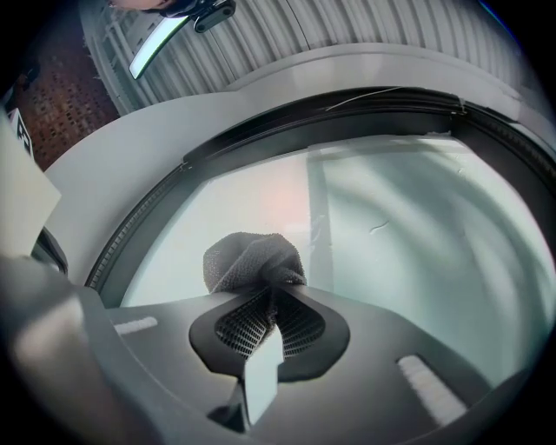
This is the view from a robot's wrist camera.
As the crow flies, point <268, 183> to the bunched grey cloth near <253, 260> is eighteen centimetres.
When point <276, 293> and point <305, 272> are compared by camera distance, the farther is point <305, 272>.
In this photo, of point <265, 308> and point <304, 219>, the one closer to the camera is point <265, 308>.
